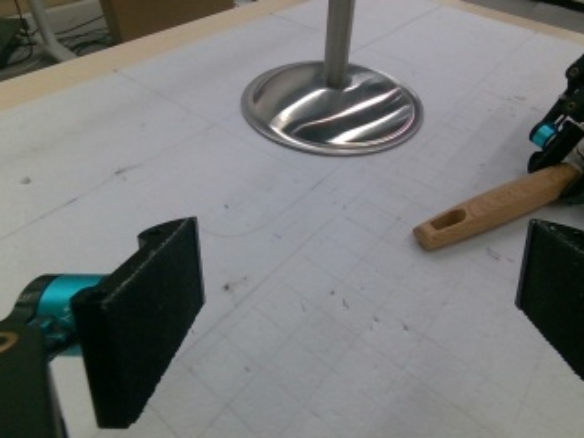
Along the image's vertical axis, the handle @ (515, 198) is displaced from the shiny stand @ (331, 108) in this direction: down.
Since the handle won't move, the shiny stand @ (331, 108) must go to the right in the image to meet it.
